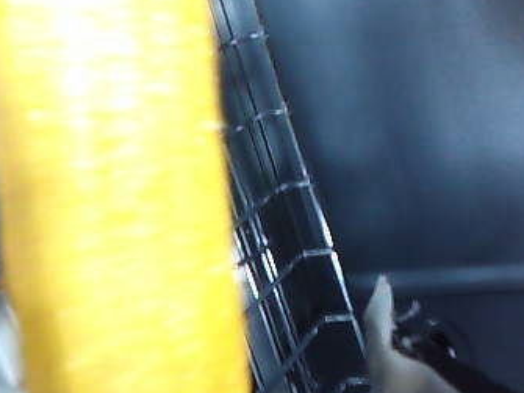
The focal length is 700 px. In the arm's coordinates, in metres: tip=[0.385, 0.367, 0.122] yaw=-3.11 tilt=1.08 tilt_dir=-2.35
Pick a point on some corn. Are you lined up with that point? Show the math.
Corn: at (108, 245)
Spot straight below the gripper: (180, 329)
Gap right in the image ≈ -0.024 m
Gap up in the image ≈ 0.012 m
Image right, in the arm's axes = (cos(yaw), sin(yaw)) = (cos(-3.11), sin(-3.11)) = (-1.000, -0.032)
Image up, in the arm's axes = (-sin(yaw), cos(yaw)) = (0.032, -1.000)
Move = gap right * image right + gap up * image up = -0.024 * (-1.000, -0.032) + 0.012 * (0.032, -1.000) = (0.024, -0.011) m
New position = tip + move = (0.385, 0.367) + (0.024, -0.011) = (0.409, 0.356) m
Length of the move = sqrt(0.024^2 + (-0.011)^2) = 0.026 m
Lined up (within 0.02 m)? 0.026 >= 0.02, so no
